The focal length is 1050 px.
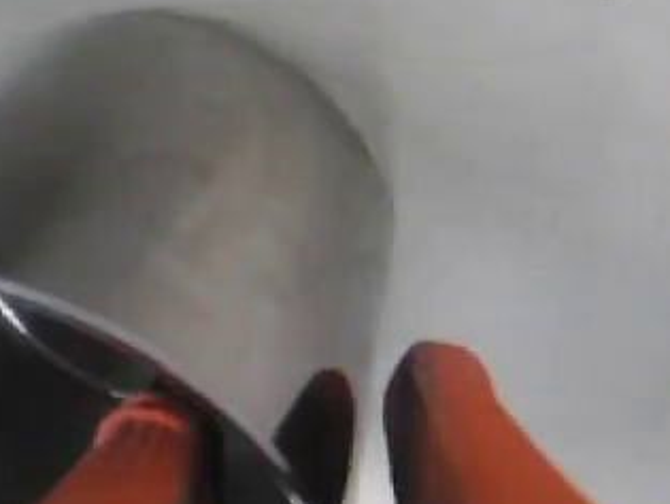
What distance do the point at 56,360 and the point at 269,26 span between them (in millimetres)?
73

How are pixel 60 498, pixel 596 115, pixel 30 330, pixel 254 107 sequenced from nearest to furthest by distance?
pixel 60 498
pixel 254 107
pixel 596 115
pixel 30 330

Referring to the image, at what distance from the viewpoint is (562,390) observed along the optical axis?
201 millimetres

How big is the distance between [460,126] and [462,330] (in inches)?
1.66

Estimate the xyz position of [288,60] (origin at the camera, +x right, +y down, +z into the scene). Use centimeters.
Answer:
(-0.8, -3.2, 17.1)

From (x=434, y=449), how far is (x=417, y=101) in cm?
8.9

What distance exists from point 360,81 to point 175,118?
45 mm

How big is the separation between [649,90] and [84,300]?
0.342ft

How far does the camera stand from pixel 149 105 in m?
0.138

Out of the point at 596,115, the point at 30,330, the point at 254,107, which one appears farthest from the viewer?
the point at 30,330

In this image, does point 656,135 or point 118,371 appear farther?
point 118,371

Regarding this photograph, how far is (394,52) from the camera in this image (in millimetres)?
170

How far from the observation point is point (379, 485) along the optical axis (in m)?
0.222

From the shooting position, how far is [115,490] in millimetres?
86

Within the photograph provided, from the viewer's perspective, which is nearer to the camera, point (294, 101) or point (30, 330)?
point (294, 101)

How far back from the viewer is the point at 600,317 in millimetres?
191

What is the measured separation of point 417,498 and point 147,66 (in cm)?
7.5

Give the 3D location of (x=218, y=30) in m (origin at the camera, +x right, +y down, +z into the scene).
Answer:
(-0.019, -0.036, 0.169)

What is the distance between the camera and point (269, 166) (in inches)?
5.55

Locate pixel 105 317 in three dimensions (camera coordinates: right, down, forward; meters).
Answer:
(-0.022, 0.006, 0.100)

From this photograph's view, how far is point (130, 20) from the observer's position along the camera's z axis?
0.164 meters

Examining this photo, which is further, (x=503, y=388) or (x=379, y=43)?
(x=503, y=388)

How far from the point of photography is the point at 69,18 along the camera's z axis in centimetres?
17.5
